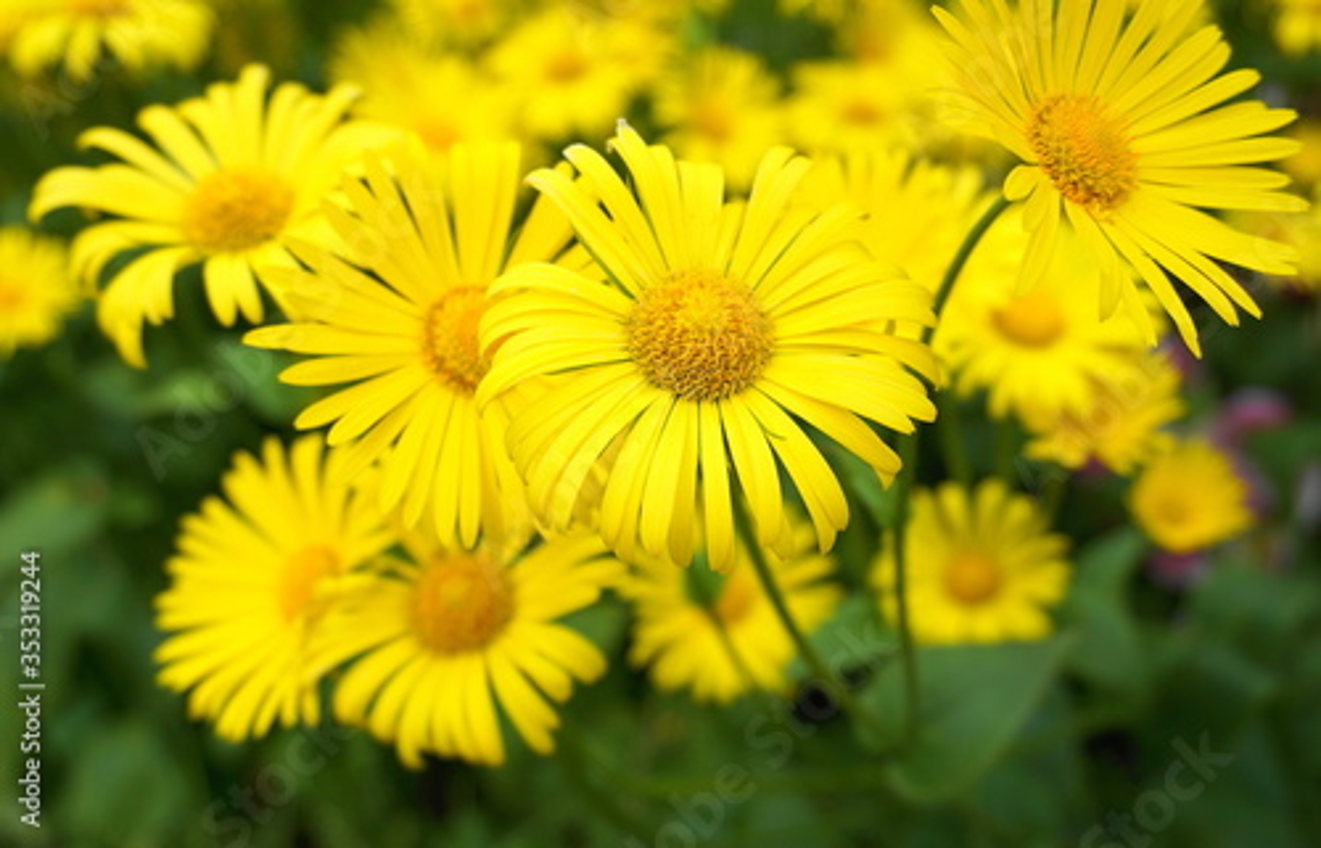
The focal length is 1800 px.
<question>Estimate the flower center disc seen at (698, 336)'s real width, not how big it looks in the image.</question>
<answer>The flower center disc seen at (698, 336) has a width of 1.9 cm.</answer>
<question>Any idea how wide the yellow daisy flower seen at (701, 352) is?</question>
<answer>The estimated width of the yellow daisy flower seen at (701, 352) is 5.7 cm.</answer>
<question>The flower center disc seen at (698, 336) from the green stem seen at (912, 471), distance?</question>
<answer>The distance of the flower center disc seen at (698, 336) from the green stem seen at (912, 471) is about 3.9 cm.</answer>
<question>Of the two, the green stem seen at (912, 471) and the green leaf seen at (963, 711), which is closest to the camera?</question>
<answer>Comparing how far the green stem seen at (912, 471) and the green leaf seen at (963, 711) are from the camera, the nearer is the green stem.</answer>
<question>How far apart, point to point, are the green leaf seen at (963, 711) and the yellow daisy flower seen at (701, 352)?</question>
<answer>The vector from the green leaf seen at (963, 711) to the yellow daisy flower seen at (701, 352) has a length of 10.0 cm.</answer>
